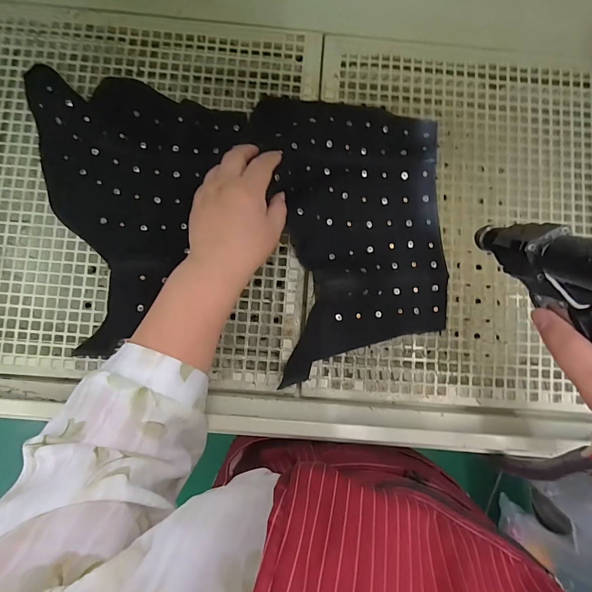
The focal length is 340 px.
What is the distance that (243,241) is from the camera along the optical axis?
0.971 feet

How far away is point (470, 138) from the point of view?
0.414m

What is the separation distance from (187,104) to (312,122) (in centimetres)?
14.5

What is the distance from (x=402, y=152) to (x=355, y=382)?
273 millimetres

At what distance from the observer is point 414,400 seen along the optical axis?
38.9 cm

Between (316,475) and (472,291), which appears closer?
(316,475)

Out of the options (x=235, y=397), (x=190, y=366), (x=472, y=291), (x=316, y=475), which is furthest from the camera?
(x=472, y=291)

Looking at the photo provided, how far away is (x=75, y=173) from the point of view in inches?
15.46

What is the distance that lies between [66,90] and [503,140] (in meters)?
0.507

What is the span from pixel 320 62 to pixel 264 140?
14.0 centimetres

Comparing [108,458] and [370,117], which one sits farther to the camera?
[370,117]

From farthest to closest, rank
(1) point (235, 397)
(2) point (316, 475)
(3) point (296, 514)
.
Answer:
1. (1) point (235, 397)
2. (2) point (316, 475)
3. (3) point (296, 514)

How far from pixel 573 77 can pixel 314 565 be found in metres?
0.585

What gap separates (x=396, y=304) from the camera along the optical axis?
0.393m

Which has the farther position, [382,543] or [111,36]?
[111,36]

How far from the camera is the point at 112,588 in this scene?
0.491 ft

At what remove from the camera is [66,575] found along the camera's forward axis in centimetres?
16.1

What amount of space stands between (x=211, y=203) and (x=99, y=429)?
7.64 inches

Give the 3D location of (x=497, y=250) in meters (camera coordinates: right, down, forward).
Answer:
(0.148, -0.033, 0.253)

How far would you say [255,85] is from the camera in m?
0.416

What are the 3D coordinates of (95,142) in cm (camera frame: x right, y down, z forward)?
(-22.4, -17.2, 38.6)

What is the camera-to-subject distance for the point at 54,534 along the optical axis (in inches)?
7.18

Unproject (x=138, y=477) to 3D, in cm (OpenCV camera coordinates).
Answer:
(-10.5, 12.1, 23.1)
